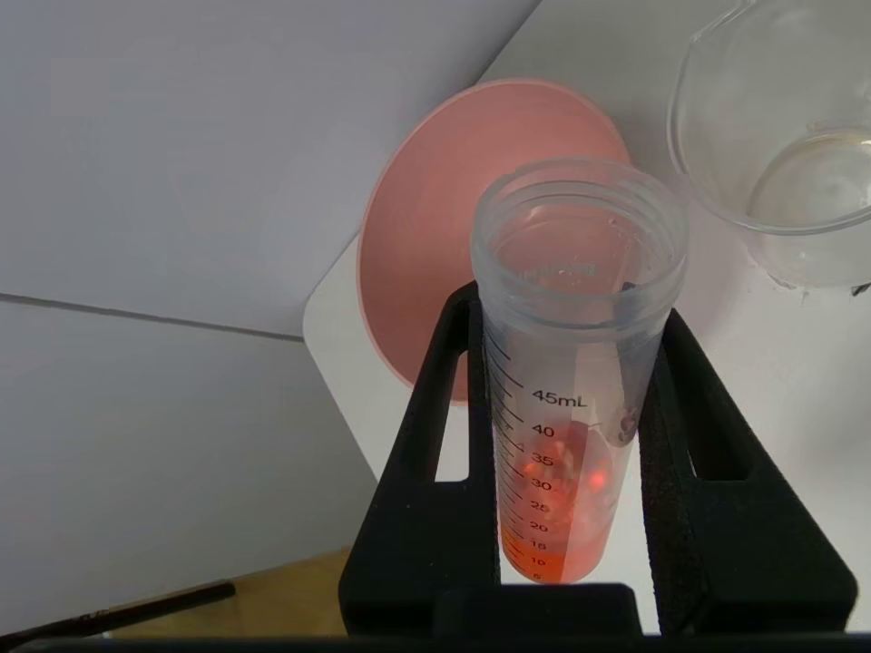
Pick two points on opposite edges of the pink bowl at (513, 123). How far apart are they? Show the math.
Physical size ≈ 14.4 cm
Edge pixels: (362, 310), (573, 92)
Size in pixels = sqrt((573 - 362)^2 + (310 - 92)^2) = 303 px
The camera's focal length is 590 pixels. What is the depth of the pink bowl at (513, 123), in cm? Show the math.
Distance = focal length * physical size / size in pixels = 590 * 14.4 / 303 = 28.0 cm
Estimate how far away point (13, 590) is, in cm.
46.7
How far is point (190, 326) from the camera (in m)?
0.382
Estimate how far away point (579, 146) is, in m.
0.272
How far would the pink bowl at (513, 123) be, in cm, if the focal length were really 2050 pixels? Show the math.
Distance = focal length * physical size / size in pixels = 2050 * 14.4 / 303 = 97.4 cm
